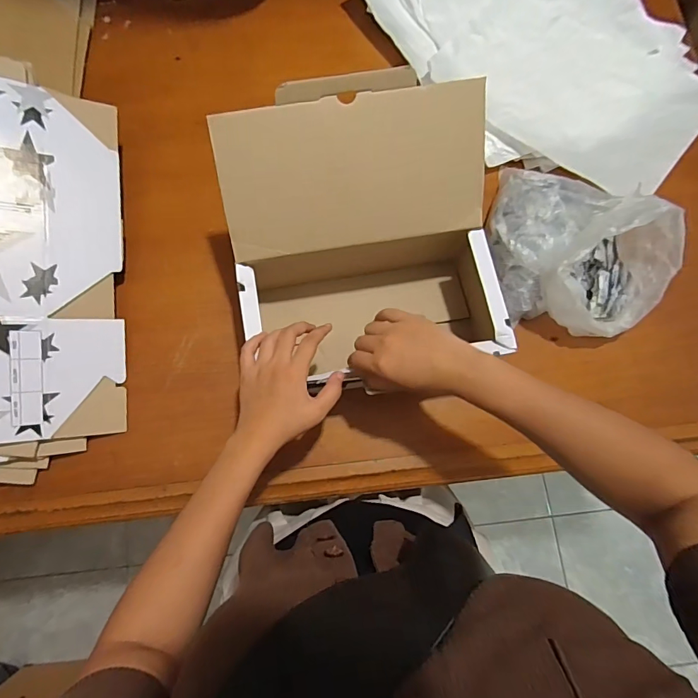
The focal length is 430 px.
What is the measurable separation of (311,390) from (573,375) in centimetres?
35.8

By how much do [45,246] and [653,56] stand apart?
841mm

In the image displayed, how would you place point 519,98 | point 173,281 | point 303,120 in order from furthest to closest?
point 519,98 > point 173,281 > point 303,120

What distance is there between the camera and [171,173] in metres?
0.587

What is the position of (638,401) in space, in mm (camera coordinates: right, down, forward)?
(362, 67, 583)

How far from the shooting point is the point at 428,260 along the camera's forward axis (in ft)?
1.945

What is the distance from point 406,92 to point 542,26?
374 millimetres

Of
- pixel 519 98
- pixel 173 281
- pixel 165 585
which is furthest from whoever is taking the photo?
pixel 519 98

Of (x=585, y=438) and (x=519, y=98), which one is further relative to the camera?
(x=519, y=98)

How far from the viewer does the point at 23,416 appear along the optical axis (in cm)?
46.2

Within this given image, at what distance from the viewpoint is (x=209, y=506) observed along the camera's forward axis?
1.189 ft

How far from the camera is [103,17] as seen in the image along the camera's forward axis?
0.634 metres

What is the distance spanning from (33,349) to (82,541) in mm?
876

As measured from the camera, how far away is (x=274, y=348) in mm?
436

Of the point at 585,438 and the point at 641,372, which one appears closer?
the point at 585,438

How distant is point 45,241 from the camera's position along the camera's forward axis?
48.3 cm

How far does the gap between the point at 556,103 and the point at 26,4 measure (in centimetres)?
76.8

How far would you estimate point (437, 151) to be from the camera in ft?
1.528

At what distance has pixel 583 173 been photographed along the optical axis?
598mm

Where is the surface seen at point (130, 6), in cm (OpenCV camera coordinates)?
(-34.9, -53.9, 65.4)

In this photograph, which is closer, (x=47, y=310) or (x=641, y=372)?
(x=47, y=310)

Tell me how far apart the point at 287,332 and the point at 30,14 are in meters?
0.621

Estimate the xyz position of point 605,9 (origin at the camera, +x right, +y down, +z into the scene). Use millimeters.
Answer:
(360, -486, 659)
